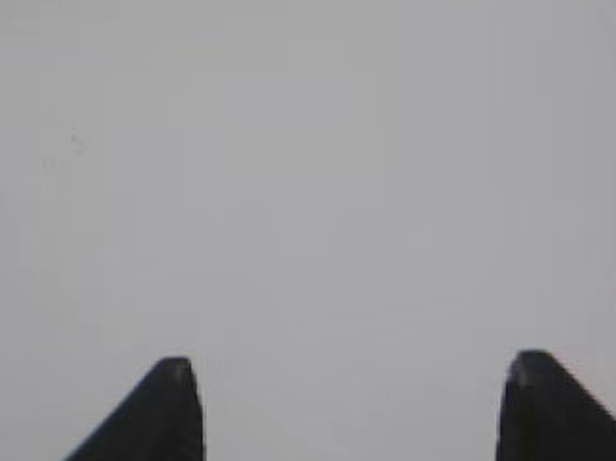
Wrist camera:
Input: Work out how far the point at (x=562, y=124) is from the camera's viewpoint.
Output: 42.2 centimeters
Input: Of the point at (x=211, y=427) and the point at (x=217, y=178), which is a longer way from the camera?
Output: the point at (x=217, y=178)
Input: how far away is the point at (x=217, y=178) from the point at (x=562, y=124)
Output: 15.8 centimeters
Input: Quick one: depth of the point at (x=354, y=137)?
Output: 43.3 centimeters
